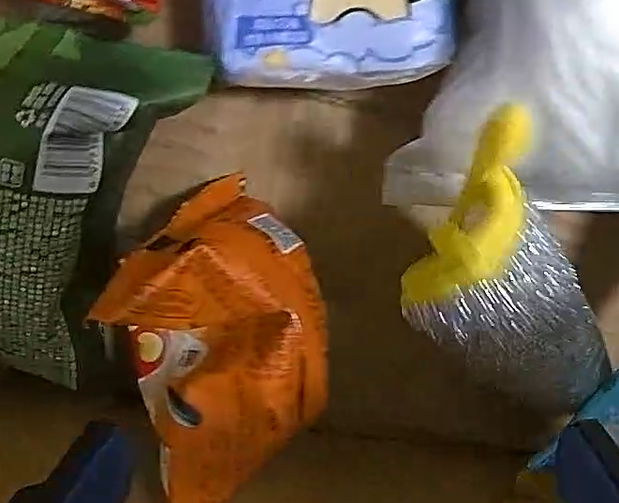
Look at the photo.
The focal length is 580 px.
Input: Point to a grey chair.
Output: I don't see the grey chair anywhere in the frame.
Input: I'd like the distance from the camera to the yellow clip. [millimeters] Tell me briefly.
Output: The yellow clip sits about 128 millimeters away.
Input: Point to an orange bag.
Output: column 225, row 337
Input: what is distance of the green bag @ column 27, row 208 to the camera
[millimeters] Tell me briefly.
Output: Roughly 133 millimeters from the viewpoint.
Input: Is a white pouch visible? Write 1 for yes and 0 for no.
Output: 1
